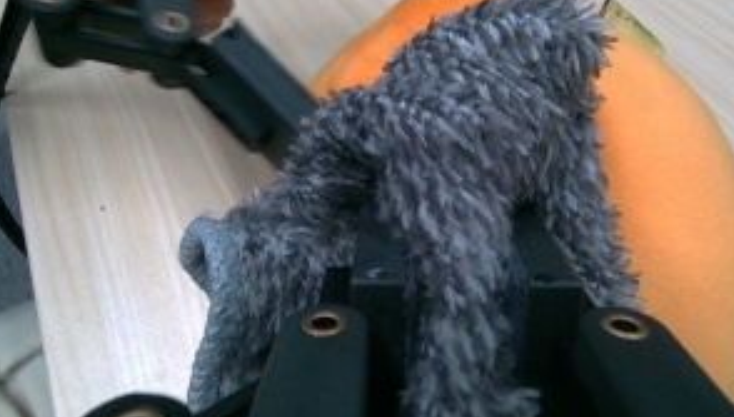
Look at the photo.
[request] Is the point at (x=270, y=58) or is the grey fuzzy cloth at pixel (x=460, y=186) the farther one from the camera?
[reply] The point at (x=270, y=58) is deeper.
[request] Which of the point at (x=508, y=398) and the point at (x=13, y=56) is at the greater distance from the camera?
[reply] The point at (x=13, y=56), by depth.
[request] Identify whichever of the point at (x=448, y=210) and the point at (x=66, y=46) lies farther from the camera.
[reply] The point at (x=66, y=46) is the farther one.
